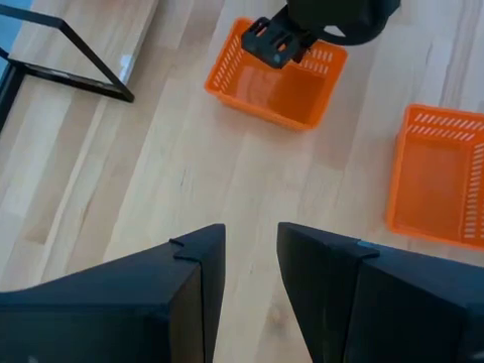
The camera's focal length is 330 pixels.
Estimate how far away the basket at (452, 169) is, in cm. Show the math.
Actual size ≈ 16.4 cm
Edge pixels: (443, 241), (462, 112)
Apparent size = sqrt((462 - 443)^2 + (241 - 112)^2) = 130 px
Depth = focal length * actual size / apparent size = 330 * 16.4 / 130 = 41.6 cm
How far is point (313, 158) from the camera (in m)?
0.468
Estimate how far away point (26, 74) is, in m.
0.535
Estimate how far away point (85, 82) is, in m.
0.497
